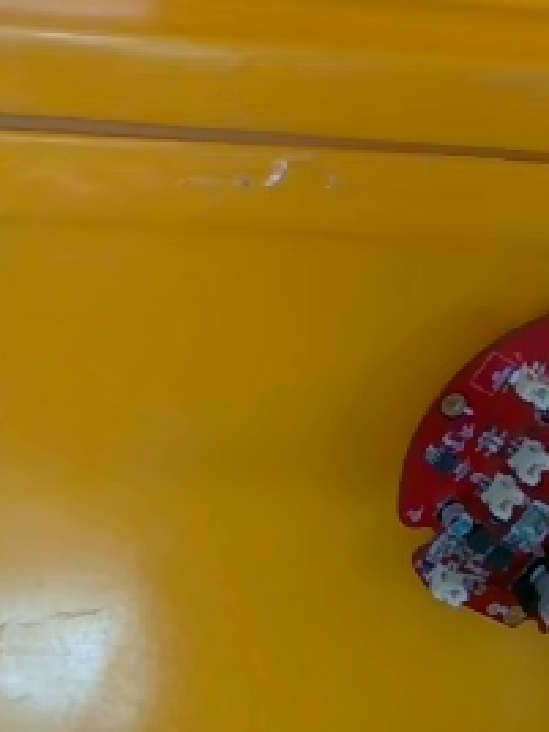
Question: distance the surface at (279,703) and the surface at (137,613)
(in centimetres)
Answer: ~4.9 cm

Question: I'd like the distance from the camera to the surface at (342,167). (in centimetres)
Answer: ~18.1 cm

Question: the surface at (132,288) vs the surface at (279,703), which is further away
Answer: the surface at (279,703)

Question: Estimate depth: the surface at (307,263). (in centimetres)
Answer: ~25.3 cm

Question: How much more distant than the surface at (326,47) is the surface at (25,353), in centimetres?
Answer: ~8.5 cm

